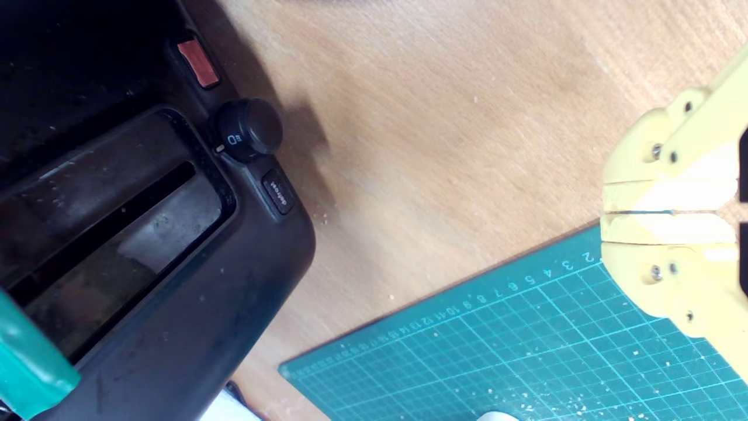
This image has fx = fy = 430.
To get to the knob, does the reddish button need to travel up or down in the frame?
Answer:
down
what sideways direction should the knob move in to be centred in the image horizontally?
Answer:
right
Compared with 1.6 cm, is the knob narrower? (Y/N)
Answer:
N
